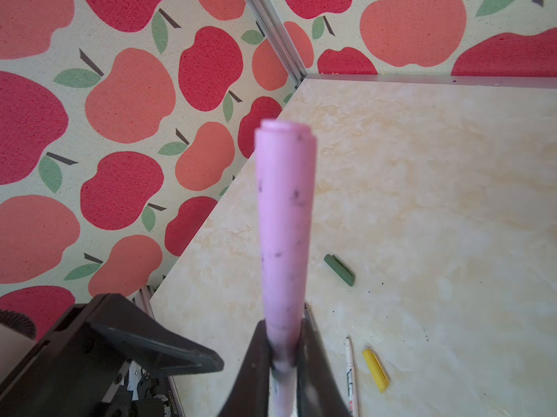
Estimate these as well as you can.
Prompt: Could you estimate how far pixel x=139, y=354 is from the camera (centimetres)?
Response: 15.3

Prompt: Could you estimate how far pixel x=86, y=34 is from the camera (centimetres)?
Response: 41.2

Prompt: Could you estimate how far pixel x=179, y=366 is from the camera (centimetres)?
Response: 14.9

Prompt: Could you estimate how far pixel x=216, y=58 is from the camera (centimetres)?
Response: 55.9

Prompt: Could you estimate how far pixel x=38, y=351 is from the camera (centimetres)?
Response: 13.4

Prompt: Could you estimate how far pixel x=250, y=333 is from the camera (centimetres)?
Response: 41.4

